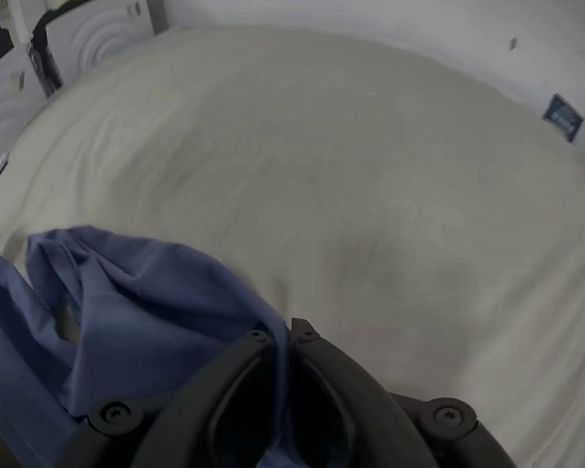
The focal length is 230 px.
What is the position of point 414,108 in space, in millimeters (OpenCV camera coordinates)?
(165, -166, 253)

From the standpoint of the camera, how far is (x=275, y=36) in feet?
1.53

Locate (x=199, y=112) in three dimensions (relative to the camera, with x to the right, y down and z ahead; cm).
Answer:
(-11.6, -15.1, 24.9)

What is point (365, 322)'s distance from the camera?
0.430ft

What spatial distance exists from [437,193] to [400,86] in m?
0.23

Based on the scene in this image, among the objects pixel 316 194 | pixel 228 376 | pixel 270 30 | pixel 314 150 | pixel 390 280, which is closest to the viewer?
pixel 228 376

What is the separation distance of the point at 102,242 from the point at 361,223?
0.21 meters

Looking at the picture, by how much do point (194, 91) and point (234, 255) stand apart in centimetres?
28.6

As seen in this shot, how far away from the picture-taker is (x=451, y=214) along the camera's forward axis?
6.55 inches

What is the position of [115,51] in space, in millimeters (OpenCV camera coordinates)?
(-863, -882, 665)

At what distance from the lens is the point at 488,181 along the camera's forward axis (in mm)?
187

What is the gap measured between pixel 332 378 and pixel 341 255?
0.315 ft

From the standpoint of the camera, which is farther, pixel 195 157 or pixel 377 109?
pixel 377 109

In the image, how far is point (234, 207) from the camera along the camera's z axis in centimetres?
17.4

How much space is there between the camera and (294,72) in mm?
305

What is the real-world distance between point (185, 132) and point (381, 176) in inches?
8.33

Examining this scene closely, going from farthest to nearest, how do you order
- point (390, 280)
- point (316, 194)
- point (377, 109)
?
1. point (377, 109)
2. point (316, 194)
3. point (390, 280)

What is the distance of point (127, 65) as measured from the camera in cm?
46.3

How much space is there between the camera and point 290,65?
0.32 metres

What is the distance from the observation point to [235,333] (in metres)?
0.13

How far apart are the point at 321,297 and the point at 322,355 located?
2.51 inches

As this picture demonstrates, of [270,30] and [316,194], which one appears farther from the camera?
[270,30]

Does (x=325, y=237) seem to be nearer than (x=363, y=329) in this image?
No
